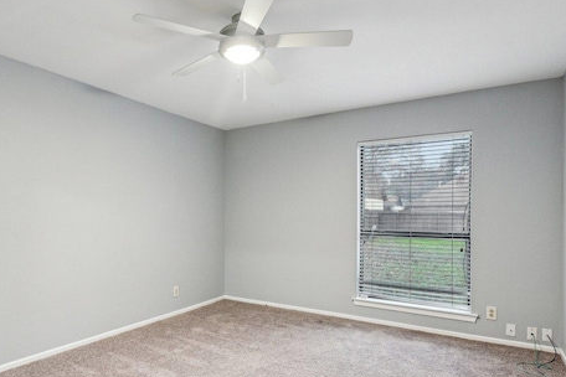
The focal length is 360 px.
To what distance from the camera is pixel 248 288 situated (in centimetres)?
487

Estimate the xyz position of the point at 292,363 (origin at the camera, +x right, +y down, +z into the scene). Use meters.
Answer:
(0.07, 1.43, 2.87)

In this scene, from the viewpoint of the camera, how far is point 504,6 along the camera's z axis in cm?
237

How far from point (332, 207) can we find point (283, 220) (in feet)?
2.18

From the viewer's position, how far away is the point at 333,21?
2.43 meters

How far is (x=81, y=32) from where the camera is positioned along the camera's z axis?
2396 mm

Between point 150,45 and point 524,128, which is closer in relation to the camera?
point 150,45

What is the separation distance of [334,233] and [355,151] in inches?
38.3

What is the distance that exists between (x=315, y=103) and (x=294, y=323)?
2426mm

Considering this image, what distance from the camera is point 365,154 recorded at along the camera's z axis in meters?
4.34

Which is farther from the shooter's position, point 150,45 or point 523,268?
point 523,268

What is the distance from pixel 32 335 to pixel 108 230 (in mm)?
1130

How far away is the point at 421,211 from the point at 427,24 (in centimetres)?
203

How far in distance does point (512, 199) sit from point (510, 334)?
4.08 ft

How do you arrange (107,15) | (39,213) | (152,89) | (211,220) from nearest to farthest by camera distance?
(107,15) → (39,213) → (152,89) → (211,220)

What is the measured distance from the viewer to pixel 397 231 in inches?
161

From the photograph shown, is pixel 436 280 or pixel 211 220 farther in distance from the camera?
pixel 211 220

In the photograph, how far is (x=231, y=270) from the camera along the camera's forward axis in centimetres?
501

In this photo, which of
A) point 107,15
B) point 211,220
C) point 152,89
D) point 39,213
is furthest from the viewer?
point 211,220

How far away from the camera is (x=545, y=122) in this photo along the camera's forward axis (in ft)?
11.6

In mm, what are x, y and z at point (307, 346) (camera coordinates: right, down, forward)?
(213, 1464, 3283)

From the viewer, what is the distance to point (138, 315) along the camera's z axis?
3652mm

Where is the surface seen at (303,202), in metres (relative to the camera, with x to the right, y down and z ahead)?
(0.23, 0.19, 4.59)
